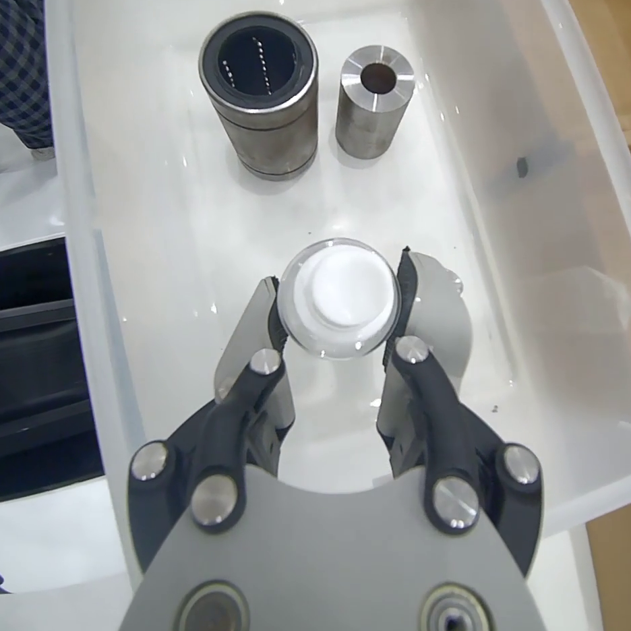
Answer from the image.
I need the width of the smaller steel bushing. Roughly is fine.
36 mm
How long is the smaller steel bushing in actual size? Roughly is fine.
60 mm
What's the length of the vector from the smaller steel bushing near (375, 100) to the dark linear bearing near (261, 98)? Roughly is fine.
57 mm
